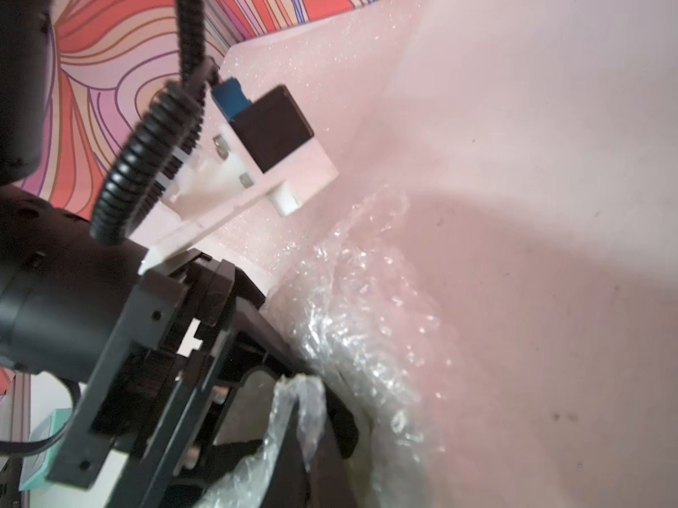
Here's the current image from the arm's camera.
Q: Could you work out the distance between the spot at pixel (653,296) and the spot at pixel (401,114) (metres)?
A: 0.202 m
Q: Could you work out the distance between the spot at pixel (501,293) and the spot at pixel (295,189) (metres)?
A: 0.124 m
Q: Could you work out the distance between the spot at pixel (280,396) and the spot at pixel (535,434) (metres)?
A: 0.120 m
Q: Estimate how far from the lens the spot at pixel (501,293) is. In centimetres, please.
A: 16.5 cm
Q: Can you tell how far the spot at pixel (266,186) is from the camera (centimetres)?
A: 12.1 cm
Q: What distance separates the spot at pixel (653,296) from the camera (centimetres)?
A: 13.8 cm
